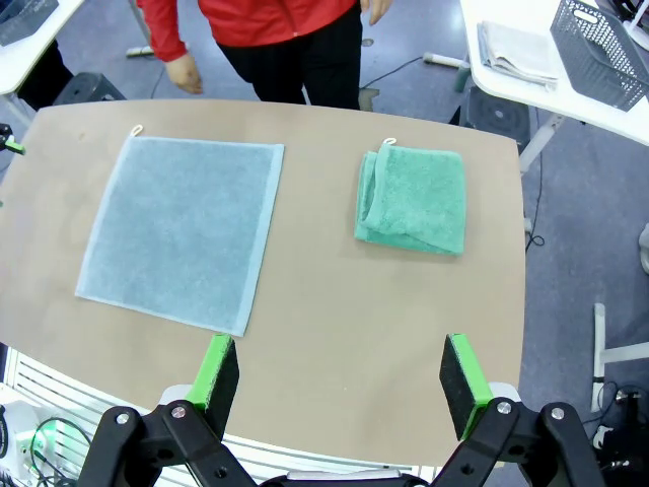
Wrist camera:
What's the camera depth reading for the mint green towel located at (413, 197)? 0.569 metres
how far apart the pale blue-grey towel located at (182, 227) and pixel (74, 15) 3.573 metres
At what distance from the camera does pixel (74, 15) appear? 2.366 metres
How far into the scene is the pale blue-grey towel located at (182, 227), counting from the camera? 0.601 metres
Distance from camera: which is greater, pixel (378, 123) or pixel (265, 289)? pixel (378, 123)
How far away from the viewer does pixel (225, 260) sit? 0.580 metres
